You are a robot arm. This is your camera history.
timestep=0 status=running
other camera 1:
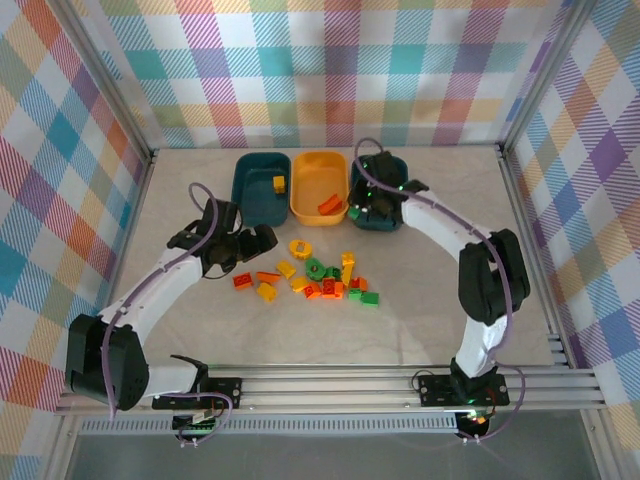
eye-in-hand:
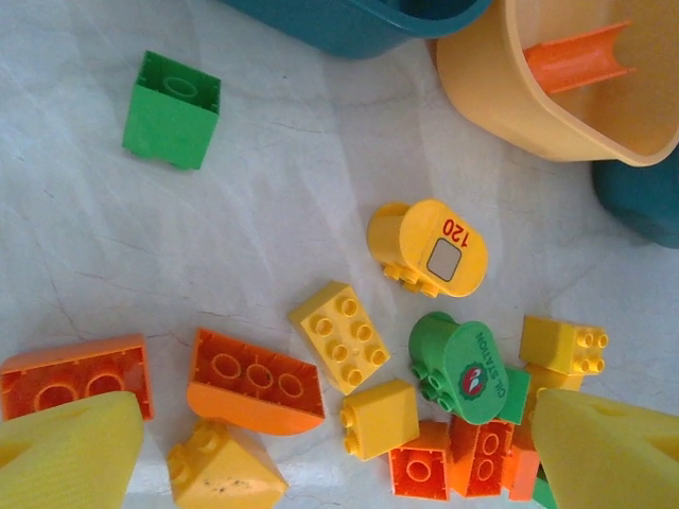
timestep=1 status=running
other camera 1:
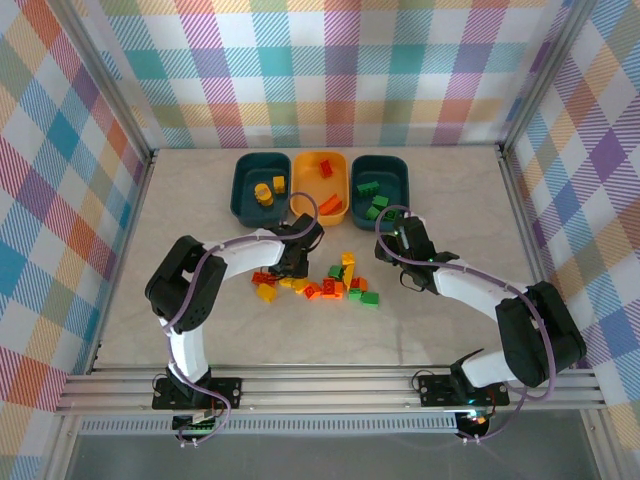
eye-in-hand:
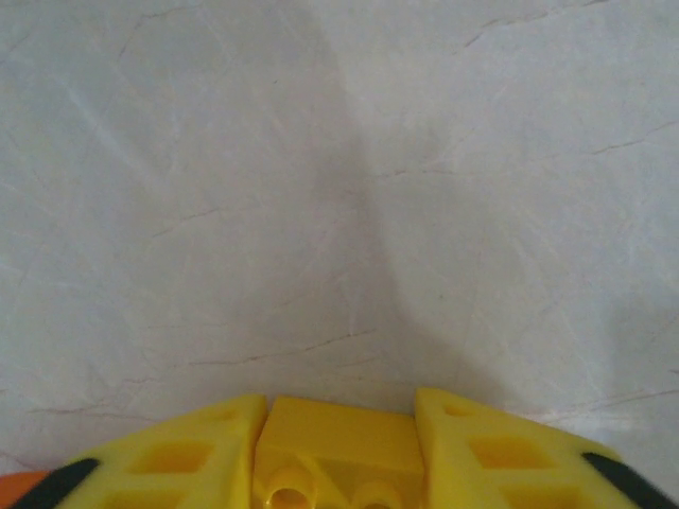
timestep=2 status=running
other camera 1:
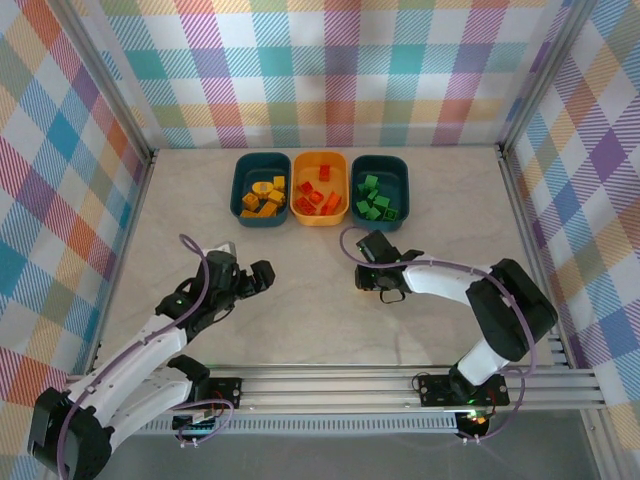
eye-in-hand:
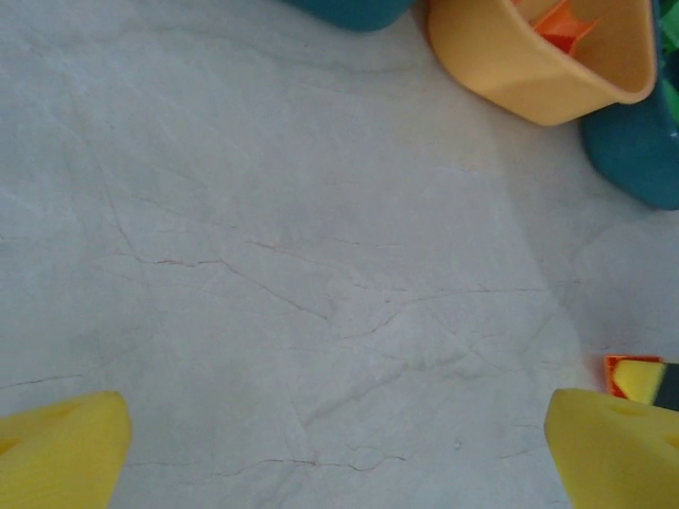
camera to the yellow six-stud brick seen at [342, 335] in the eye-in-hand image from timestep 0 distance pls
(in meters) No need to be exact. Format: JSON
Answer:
{"value_m": 0.21}
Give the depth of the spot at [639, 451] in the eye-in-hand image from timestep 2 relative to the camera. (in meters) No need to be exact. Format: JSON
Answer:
{"value_m": 0.07}
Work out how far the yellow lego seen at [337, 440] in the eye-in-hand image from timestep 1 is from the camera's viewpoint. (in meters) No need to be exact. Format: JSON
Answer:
{"value_m": 0.08}
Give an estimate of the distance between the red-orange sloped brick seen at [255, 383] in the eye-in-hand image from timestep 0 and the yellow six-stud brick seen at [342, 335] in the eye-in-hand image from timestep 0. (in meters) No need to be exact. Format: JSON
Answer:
{"value_m": 0.05}
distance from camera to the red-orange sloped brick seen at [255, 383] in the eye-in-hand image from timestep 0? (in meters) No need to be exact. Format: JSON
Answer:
{"value_m": 0.19}
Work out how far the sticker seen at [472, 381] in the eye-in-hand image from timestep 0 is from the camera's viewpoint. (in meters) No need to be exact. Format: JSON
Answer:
{"value_m": 0.23}
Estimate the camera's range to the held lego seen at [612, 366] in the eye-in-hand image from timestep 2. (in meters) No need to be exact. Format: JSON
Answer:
{"value_m": 0.29}
